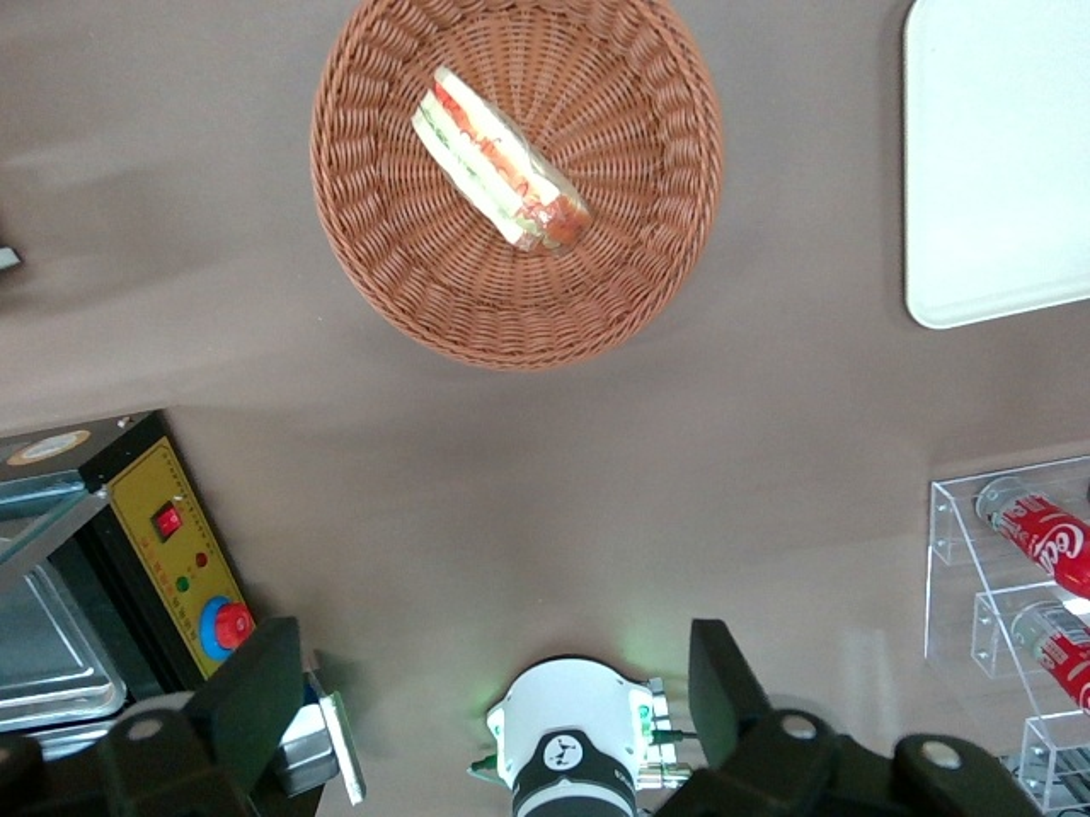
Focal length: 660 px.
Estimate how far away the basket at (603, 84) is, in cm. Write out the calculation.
Actual span ~ 29.4 cm
Edges: (314, 184), (721, 184)
Span in the image = 721 - 314 = 407 px
Distance from the camera = focal length * actual span / span in the image = 660 * 29.4 / 407 = 47.7 cm
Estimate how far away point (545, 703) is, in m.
0.675
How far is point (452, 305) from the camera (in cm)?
54.5
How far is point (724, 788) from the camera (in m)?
0.084
